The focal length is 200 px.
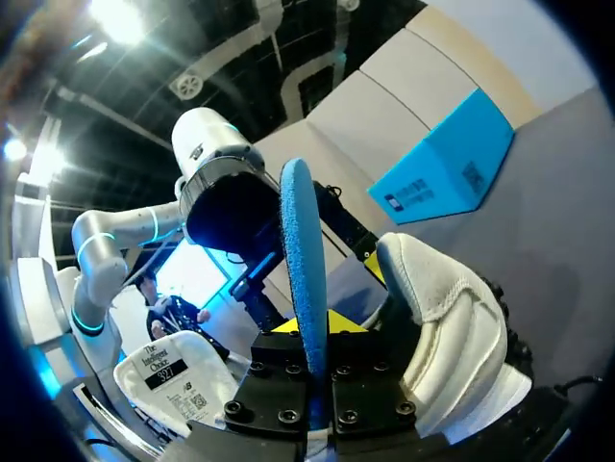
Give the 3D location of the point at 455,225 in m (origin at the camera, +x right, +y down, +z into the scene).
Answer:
(0.225, -0.018, 0.286)

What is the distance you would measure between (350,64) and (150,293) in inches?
232.53

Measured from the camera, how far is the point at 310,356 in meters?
0.067

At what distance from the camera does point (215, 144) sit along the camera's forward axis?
0.181 m

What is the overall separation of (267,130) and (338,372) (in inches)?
226.30

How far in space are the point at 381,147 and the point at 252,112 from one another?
3.902 m

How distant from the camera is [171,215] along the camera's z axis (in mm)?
486

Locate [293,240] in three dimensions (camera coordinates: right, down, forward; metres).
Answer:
(-0.008, 0.001, 0.062)

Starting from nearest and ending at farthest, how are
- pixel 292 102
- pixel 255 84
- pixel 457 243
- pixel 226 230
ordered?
pixel 226 230, pixel 457 243, pixel 255 84, pixel 292 102

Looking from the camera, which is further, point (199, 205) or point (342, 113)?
point (342, 113)

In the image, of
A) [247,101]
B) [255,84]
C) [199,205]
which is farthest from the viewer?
[247,101]

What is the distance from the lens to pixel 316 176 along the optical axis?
5.549 ft

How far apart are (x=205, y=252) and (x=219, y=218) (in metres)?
1.986

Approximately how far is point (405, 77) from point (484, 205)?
6.336 feet

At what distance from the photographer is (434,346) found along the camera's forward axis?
56mm

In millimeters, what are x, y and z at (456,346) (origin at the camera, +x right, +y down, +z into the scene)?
(50, 40, 53)

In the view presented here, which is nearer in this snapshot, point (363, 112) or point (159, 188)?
point (363, 112)

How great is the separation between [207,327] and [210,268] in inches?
25.32

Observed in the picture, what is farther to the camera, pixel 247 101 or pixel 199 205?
pixel 247 101

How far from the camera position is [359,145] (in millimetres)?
1783

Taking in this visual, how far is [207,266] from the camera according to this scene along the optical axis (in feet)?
5.829

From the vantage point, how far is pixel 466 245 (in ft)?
0.715

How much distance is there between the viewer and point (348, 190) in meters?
1.736
